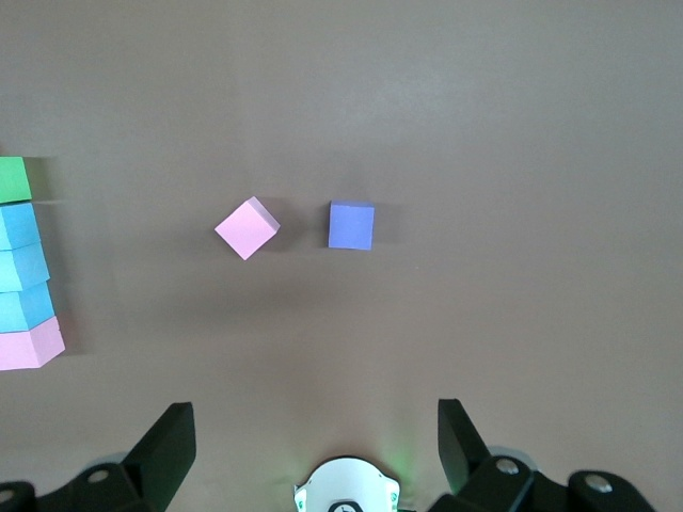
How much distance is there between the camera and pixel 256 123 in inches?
23.16

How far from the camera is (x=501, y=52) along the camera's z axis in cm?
56.9

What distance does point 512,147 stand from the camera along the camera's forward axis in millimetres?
601

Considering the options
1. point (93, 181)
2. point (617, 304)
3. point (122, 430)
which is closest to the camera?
point (93, 181)

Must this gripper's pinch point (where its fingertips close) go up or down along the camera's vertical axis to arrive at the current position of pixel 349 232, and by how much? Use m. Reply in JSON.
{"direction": "up", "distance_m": 0.095}

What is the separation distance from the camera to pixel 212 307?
0.66m

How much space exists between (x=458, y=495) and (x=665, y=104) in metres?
0.72

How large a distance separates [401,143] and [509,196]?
18.2 centimetres

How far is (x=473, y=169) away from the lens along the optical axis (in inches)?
23.96

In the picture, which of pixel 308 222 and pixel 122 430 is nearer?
pixel 308 222

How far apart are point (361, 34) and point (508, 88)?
0.722 ft

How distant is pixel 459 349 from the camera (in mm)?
683

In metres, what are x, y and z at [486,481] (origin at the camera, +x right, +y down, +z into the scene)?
(0.035, 0.055, 0.100)

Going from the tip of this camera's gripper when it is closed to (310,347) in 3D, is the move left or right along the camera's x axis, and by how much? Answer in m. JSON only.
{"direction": "left", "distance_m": 0.045}

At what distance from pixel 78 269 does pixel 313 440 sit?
1.565ft

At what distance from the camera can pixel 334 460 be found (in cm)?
72.7

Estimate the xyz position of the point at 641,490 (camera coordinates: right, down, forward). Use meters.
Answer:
(0.552, 0.431, 0.759)

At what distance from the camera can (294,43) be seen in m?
0.56

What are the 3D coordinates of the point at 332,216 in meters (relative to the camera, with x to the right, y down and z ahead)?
(-0.016, -0.057, 0.566)

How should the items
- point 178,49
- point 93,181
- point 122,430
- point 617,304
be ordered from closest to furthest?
point 178,49
point 93,181
point 617,304
point 122,430

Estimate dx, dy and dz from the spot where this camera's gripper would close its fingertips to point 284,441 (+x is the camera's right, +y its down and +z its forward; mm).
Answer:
(-94, 262, 558)

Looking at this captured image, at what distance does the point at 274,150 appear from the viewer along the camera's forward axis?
59.8 cm

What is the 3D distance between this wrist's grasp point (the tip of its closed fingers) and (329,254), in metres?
0.48

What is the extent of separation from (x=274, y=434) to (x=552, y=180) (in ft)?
2.02

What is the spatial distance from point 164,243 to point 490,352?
0.55m

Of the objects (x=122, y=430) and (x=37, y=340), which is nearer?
(x=37, y=340)

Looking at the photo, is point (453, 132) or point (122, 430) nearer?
point (453, 132)
